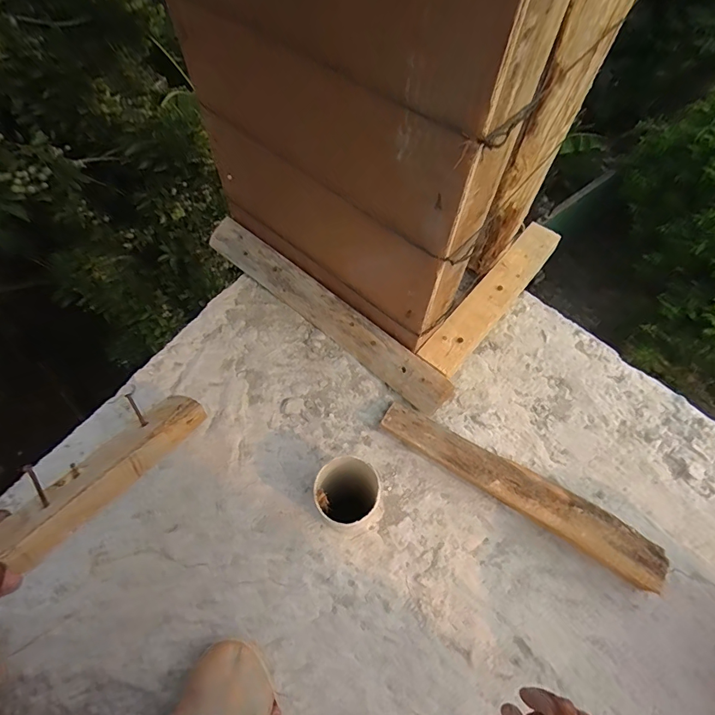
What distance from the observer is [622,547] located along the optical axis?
0.500m

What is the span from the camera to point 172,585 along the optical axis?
504mm

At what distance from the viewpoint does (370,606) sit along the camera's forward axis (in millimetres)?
504

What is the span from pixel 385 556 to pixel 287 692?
175 millimetres

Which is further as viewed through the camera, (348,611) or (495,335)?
(495,335)

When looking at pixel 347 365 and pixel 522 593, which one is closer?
pixel 522 593

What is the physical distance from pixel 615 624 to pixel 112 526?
2.041 ft

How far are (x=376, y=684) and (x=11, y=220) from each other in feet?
8.114

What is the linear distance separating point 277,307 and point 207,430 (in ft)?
0.714

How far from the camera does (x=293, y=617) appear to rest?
496mm

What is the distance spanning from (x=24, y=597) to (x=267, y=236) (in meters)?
0.578

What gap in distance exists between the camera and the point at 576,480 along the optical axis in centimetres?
58.6

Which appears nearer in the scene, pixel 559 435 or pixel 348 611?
pixel 348 611

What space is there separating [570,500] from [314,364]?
383mm

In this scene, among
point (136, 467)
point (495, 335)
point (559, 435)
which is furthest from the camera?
point (495, 335)

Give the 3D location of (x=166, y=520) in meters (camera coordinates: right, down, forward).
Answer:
(-0.241, 0.205, 0.536)

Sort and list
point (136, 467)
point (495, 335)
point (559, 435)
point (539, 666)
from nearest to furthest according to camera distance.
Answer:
1. point (136, 467)
2. point (539, 666)
3. point (559, 435)
4. point (495, 335)

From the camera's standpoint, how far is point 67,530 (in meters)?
0.390

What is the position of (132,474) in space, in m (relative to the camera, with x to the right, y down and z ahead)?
(-0.231, 0.121, 0.438)

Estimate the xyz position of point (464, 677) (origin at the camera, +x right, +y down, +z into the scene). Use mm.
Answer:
(120, 359, 477)

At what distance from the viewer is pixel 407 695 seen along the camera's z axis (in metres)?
0.467

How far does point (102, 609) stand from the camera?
0.495 meters

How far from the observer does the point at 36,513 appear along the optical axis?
386mm
